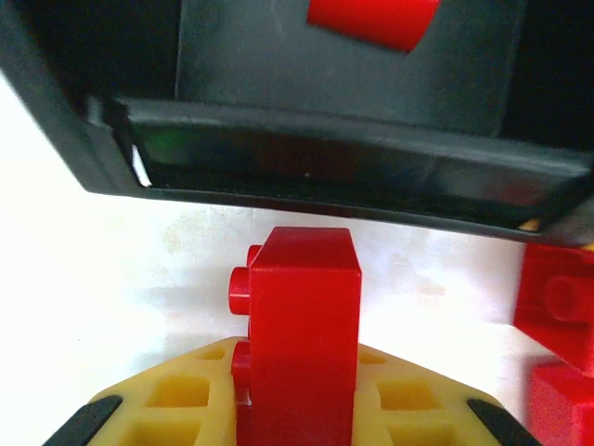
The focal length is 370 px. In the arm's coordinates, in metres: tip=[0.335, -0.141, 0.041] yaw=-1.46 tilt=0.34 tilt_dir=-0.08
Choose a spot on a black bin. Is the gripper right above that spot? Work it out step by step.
Black bin: pixel (353, 173)
Going straight down, the gripper lands at: (294, 359)
Offset right in the picture ~ 0.012 m
Offset up in the picture ~ 0.047 m
Picture right, in the arm's axes = (cos(yaw), sin(yaw)) = (cos(-1.46), sin(-1.46)) = (0.111, -0.994)
Picture up, in the arm's axes = (-sin(yaw), cos(yaw)) = (0.994, 0.111)
Move = offset right * picture right + offset up * picture up = 0.012 * (0.111, -0.994) + 0.047 * (0.994, 0.111) = (0.048, -0.007) m
Target = tip + move = (0.335, -0.141) + (0.048, -0.007) = (0.383, -0.148) m
Length of the move = sqrt(0.048**2 + (-0.007)**2) = 0.049 m
Lined up (within 0.02 m)? 0.049 >= 0.02, so no
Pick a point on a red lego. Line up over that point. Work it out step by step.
Red lego: pixel (302, 306)
Going straight down, the gripper lands at: (294, 359)
Offset right in the picture ~ 0.000 m
Offset up in the picture ~ 0.024 m
Picture right, in the arm's axes = (cos(yaw), sin(yaw)) = (cos(-1.46), sin(-1.46)) = (0.111, -0.994)
Picture up, in the arm's axes = (-sin(yaw), cos(yaw)) = (0.994, 0.111)
Move = offset right * picture right + offset up * picture up = 0.000 * (0.111, -0.994) + 0.024 * (0.994, 0.111) = (0.024, 0.003) m
Target = tip + move = (0.335, -0.141) + (0.024, 0.003) = (0.359, -0.138) m
Length of the move = sqrt(0.024**2 + 0.003**2) = 0.024 m
Lined up to begin with (within 0.02 m)? 0.024 >= 0.02, so no
